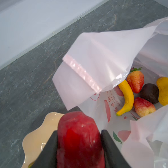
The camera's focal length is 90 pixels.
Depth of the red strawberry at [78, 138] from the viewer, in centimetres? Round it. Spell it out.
eight centimetres

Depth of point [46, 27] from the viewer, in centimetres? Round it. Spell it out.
forty-seven centimetres

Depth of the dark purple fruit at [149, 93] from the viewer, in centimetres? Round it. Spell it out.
thirty-two centimetres

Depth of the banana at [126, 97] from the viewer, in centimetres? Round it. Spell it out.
thirty-four centimetres

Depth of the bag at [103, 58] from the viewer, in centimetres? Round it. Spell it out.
eight centimetres

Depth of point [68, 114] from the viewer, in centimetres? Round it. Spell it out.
nine centimetres

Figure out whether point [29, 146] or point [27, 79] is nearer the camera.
point [29, 146]

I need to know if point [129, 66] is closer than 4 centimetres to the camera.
no

